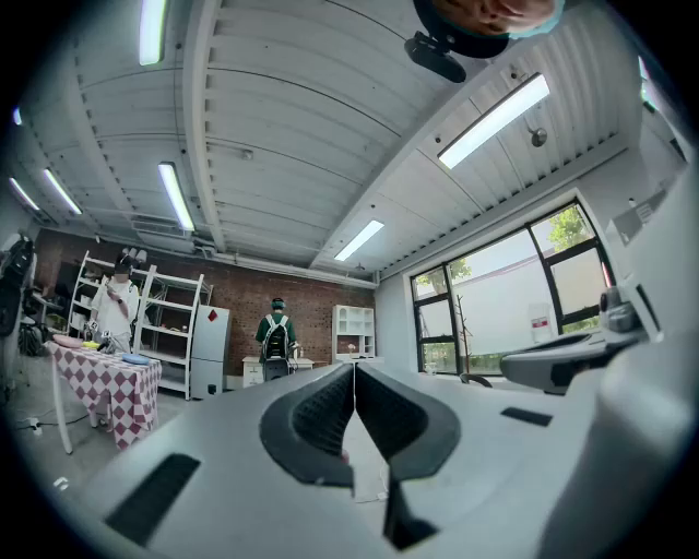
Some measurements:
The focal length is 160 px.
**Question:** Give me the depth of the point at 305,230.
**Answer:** about 2.760 metres

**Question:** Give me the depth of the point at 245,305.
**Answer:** about 3.016 metres

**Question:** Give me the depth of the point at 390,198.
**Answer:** about 2.051 metres

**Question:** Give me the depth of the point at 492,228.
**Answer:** about 2.119 metres

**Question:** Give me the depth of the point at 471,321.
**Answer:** about 2.619 metres

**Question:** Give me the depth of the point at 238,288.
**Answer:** about 3.028 metres

